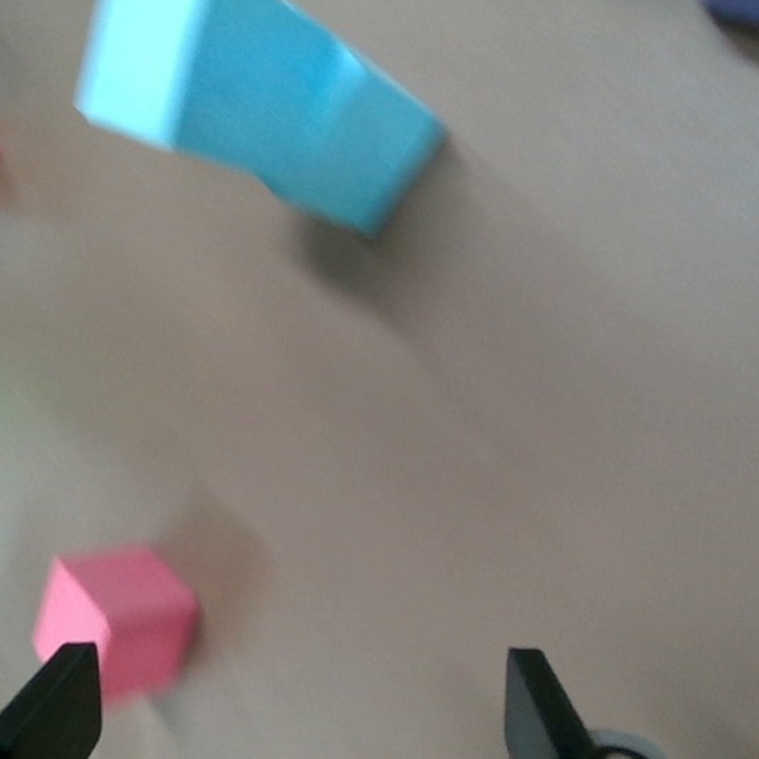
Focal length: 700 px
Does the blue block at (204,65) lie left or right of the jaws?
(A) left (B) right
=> (A)
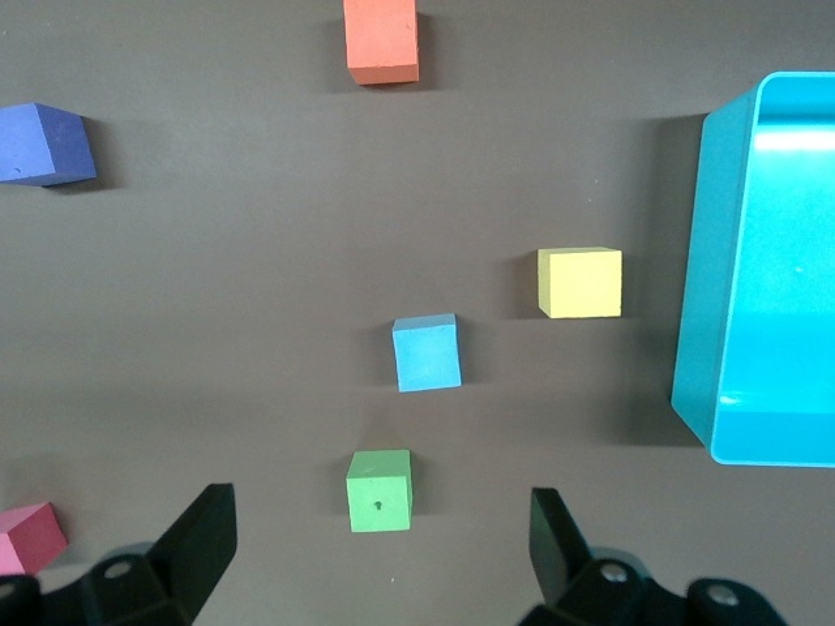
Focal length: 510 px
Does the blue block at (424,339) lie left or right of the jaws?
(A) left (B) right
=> (B)
